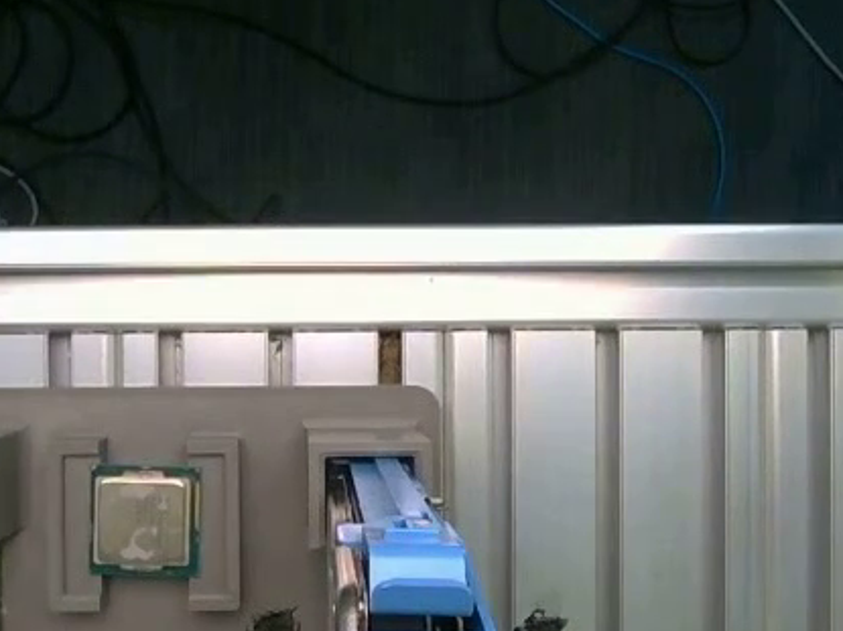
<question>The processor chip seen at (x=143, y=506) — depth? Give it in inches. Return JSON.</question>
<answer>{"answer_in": 11}</answer>
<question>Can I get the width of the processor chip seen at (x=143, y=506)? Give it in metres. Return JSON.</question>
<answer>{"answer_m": 0.04}</answer>
